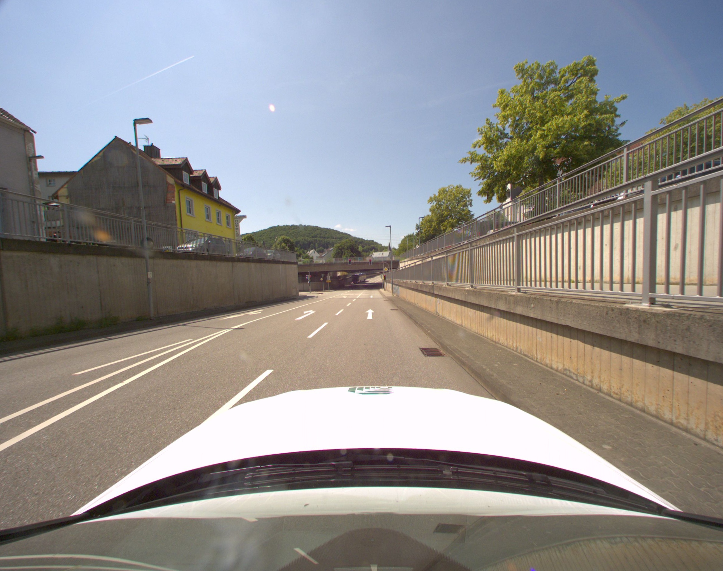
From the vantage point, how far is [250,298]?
864 inches

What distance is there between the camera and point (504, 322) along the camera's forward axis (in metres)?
5.59

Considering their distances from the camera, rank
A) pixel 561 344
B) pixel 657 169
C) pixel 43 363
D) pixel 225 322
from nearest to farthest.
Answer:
1. pixel 657 169
2. pixel 561 344
3. pixel 43 363
4. pixel 225 322

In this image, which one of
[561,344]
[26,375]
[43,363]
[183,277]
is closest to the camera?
[561,344]

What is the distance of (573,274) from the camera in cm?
374

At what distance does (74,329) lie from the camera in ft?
29.0

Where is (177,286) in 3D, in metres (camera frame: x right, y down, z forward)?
(-9.62, 0.14, 13.78)

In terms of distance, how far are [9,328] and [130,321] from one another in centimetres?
368

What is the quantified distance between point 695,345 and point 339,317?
36.4 feet

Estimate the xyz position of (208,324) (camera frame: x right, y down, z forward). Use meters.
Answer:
(-6.49, 1.63, 11.11)

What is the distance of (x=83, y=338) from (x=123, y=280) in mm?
3420

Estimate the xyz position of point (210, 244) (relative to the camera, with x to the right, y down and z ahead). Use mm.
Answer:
(-9701, -2407, 16830)

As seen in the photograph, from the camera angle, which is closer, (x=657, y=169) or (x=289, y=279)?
(x=657, y=169)

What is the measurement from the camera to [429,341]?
7.16 metres

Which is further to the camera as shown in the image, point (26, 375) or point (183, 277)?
point (183, 277)

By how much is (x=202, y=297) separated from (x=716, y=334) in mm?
18363

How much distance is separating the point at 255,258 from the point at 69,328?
48.2 ft

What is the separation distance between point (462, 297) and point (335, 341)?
3816 millimetres

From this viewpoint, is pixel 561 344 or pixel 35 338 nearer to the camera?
pixel 561 344

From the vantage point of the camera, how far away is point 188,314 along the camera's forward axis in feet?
45.9

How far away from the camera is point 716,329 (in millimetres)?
2046

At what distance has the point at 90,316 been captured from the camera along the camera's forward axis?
31.1ft

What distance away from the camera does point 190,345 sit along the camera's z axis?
700 centimetres
